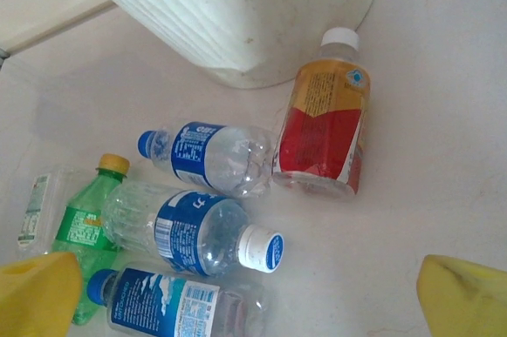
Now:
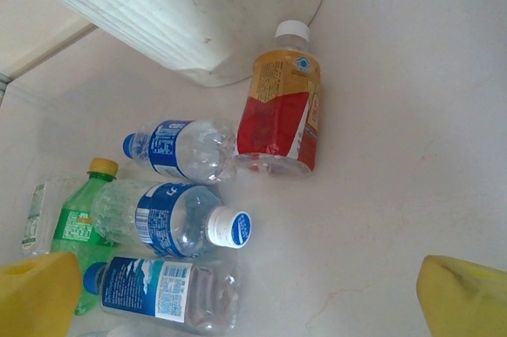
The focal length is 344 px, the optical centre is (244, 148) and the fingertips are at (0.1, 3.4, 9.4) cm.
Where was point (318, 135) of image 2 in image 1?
[363, 155]
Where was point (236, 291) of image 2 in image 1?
[261, 318]
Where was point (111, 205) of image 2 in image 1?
[125, 209]
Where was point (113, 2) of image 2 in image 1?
out of view
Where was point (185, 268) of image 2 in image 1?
[211, 292]
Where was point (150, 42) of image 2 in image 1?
[186, 36]
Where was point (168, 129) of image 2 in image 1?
[196, 132]
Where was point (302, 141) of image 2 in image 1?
[352, 163]
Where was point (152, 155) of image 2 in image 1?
[175, 159]
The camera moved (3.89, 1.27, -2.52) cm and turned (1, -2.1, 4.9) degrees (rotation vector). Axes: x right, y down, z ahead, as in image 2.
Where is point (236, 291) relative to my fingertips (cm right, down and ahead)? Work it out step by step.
Match in image 1: (261, 318)
Lens distortion: small
Corrected for the turn = (261, 318) rotated by (-1, 2.1, -4.9) degrees = (289, 323)
Disparity in x = 289 - 236 = 53 px
Pixels from centre = 289 - 244 = 45 px
Depth = (focal length * move right - pixels from centre * move ahead) / disparity = (344 * 3.89 - 45 * (-2.52)) / 53 = (1338.16 - (-113.4)) / 53 = 1451.56 / 53 = 27.4 cm
Right of the camera = (x - centre x) * depth / focal length = (236 - 244) * 27.4 / 344 = -0.6 cm
Down from the camera = (y - centre y) * depth / focal length = (291 - 148) * 27.4 / 344 = 11.4 cm
From the fingertips = (right, down, depth) - fingertips = (-0.6, 11.4, 27.4) - (0.1, 3.4, 9.4) = (-0.7, 8.0, 18.0) cm
Would closing now pinch that exact spot? no
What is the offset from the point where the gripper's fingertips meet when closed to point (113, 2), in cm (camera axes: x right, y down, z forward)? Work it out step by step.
Match in image 1: out of view, so can't triangulate
Depth: about 25.1 cm
Right of the camera: about -9.6 cm
Down from the camera: about -10.8 cm
From the fingertips = (right, down, depth) - fingertips = (-9.6, -10.8, 25.1) - (0.1, 3.4, 9.4) = (-9.7, -14.2, 15.7) cm
Would closing now pinch that exact spot? no
